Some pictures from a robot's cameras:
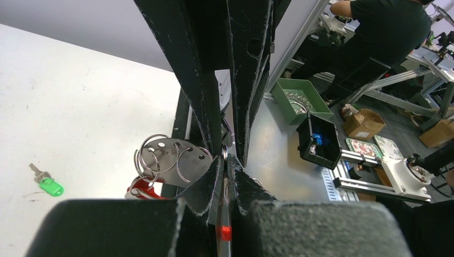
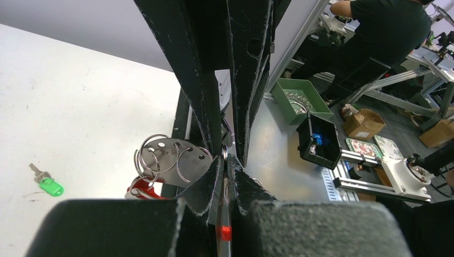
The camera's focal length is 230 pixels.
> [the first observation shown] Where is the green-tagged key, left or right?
Left.
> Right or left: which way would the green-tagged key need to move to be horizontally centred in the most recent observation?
Right.
